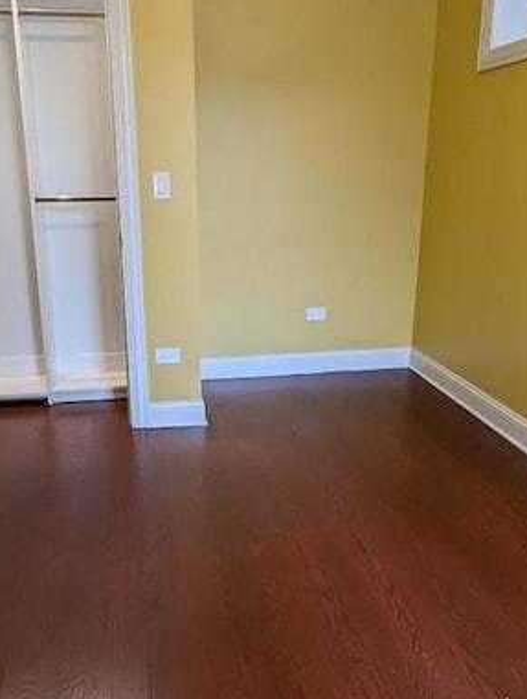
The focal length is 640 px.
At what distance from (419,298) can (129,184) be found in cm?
198

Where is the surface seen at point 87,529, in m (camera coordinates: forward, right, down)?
(2.31, -0.64, 0.65)

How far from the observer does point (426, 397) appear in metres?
3.64

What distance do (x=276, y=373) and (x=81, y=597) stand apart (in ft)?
7.17

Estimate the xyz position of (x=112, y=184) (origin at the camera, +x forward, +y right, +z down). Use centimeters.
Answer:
(353, -84, -91)

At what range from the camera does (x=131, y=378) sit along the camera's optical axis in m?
3.11

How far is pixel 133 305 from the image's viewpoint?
299cm

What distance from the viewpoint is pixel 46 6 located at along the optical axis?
3.18m

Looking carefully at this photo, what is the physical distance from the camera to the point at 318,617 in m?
1.88

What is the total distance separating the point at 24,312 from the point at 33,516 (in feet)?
5.15

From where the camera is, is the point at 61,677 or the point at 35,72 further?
the point at 35,72

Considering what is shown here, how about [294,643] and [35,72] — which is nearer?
[294,643]

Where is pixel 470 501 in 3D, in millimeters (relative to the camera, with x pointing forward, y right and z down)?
(2545, 809, 598)

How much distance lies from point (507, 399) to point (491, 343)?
0.29 metres

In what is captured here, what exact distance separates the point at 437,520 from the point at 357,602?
600 mm

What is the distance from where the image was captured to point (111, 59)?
2.70 metres

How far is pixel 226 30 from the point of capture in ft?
11.1

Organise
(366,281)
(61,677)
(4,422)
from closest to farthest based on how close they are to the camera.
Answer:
(61,677)
(4,422)
(366,281)

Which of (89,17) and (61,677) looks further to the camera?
(89,17)

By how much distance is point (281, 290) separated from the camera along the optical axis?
3813 mm

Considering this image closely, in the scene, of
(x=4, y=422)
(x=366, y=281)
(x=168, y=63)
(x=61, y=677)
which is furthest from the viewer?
(x=366, y=281)

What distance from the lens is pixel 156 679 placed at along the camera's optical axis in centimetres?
164

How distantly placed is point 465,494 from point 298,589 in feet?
3.07
